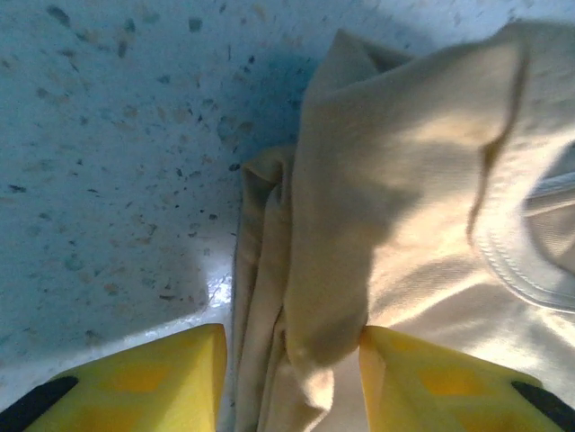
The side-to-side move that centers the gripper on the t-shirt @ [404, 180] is 23 millimetres to the right.
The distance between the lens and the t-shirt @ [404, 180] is 73 millimetres.
